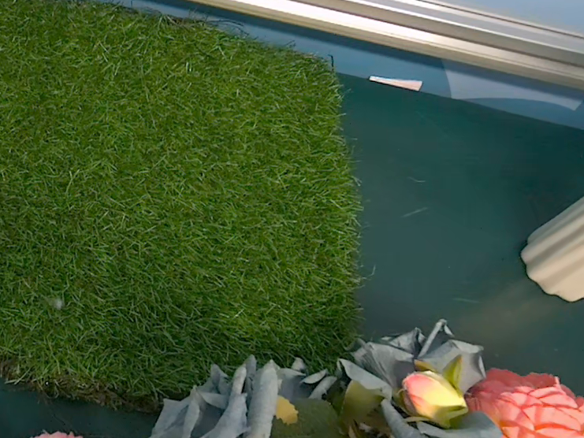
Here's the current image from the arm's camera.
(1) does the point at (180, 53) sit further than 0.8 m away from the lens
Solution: No.
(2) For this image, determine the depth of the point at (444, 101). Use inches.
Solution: 21.5
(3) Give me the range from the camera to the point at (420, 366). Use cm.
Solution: 31.7
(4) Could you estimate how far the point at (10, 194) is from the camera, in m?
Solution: 0.332
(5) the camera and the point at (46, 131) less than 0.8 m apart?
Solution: Yes.
